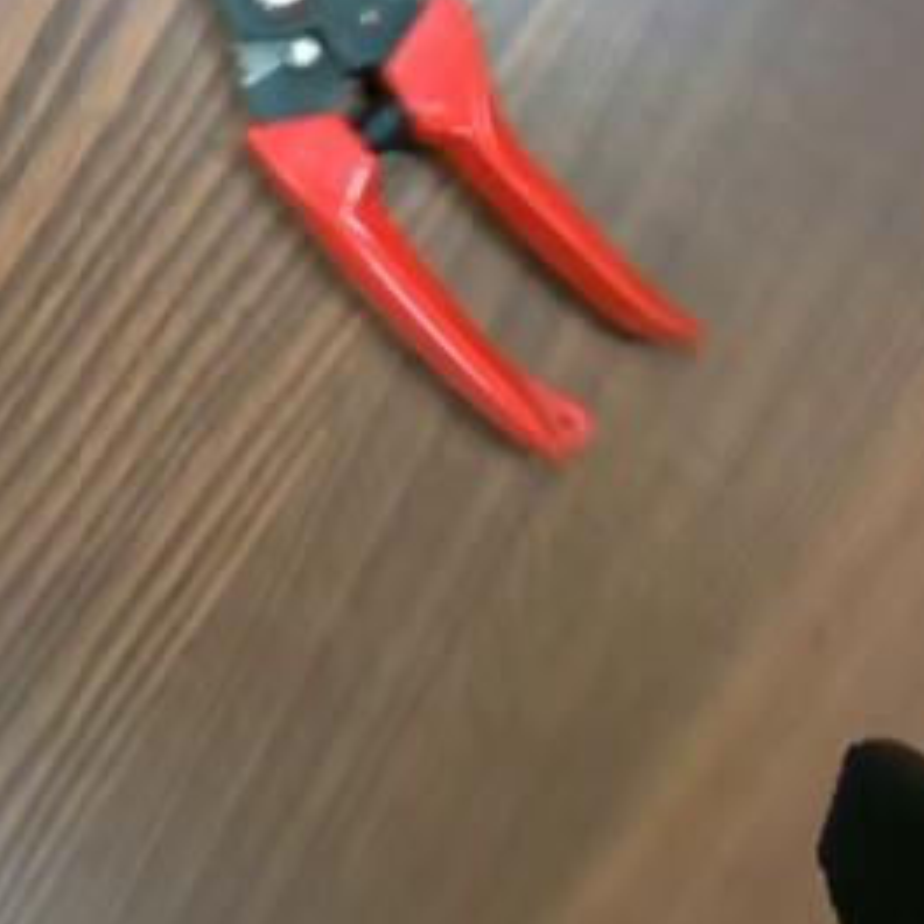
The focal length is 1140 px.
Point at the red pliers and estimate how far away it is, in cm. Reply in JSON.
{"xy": [362, 57], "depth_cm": 22.6}
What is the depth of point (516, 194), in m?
0.236
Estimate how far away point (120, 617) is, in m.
0.261
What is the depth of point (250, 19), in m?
0.222
